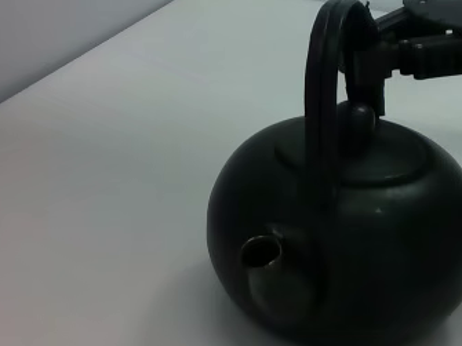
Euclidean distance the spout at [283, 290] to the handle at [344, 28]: 12.0 cm
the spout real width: 2.3 cm
